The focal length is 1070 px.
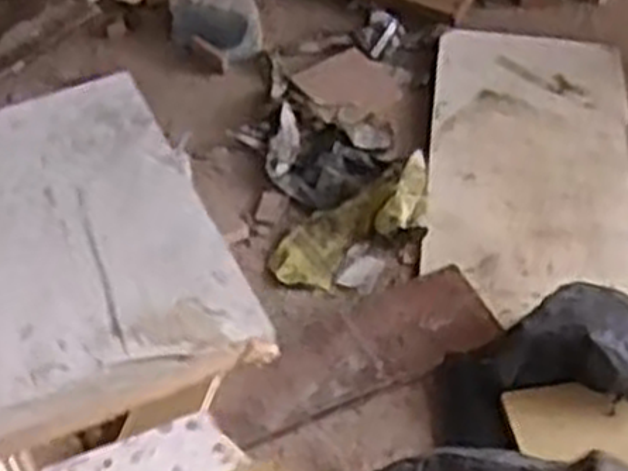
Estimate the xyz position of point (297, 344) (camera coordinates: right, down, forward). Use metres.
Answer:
(-0.020, 0.128, 1.242)

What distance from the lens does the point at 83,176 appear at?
23.34 inches

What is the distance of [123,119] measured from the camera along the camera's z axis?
0.63 meters

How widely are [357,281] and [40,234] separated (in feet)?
2.56

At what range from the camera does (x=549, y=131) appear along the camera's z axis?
1.49 meters

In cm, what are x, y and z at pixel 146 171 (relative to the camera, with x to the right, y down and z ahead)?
(-9.2, -3.4, 59.3)

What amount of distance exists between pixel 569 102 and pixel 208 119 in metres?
0.51

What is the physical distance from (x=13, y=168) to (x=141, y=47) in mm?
1114

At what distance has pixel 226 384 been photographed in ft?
3.91

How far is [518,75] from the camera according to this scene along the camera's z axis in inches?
61.43

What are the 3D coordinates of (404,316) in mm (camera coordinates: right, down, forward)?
(105, 95, 1246)

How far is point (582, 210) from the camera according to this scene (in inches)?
54.28

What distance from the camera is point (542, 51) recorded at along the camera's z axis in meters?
1.59

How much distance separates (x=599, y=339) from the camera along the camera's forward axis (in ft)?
3.67

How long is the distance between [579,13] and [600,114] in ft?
0.76

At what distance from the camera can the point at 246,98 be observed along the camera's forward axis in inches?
63.16
